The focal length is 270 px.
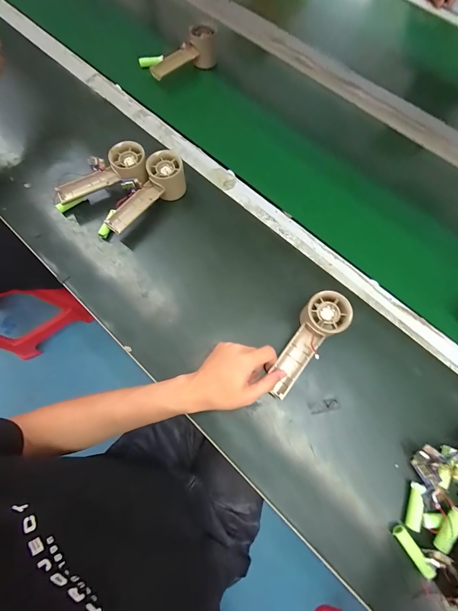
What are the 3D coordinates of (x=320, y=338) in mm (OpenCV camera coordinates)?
(126, 46, 371)

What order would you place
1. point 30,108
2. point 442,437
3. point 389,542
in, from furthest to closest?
point 30,108
point 442,437
point 389,542

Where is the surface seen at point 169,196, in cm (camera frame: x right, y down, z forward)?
(-10.3, -18.8, 46.3)

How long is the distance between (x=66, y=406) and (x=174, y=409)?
154 mm

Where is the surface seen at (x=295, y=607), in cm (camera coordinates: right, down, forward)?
(22.7, 102.6, 91.5)

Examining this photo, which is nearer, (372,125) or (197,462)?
(197,462)

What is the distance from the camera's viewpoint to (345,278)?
0.43 metres

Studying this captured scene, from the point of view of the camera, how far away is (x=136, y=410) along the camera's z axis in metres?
0.34

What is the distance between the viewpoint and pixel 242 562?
45.5 centimetres

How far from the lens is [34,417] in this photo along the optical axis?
34.9 centimetres

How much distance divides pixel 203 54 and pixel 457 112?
3.517 feet

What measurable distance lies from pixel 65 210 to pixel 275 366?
1.449ft

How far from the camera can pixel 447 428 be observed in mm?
366

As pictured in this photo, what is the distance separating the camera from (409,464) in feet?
1.16

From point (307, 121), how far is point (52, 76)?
887 mm

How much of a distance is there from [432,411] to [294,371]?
0.20 meters

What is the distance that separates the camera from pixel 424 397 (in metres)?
0.38

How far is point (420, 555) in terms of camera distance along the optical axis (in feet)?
1.01

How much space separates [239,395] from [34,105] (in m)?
0.86

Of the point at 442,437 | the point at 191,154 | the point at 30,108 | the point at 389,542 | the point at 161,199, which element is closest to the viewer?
the point at 389,542

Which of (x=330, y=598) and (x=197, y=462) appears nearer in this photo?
(x=197, y=462)

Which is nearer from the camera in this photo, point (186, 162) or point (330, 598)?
point (186, 162)

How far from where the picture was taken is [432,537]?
31.4 cm
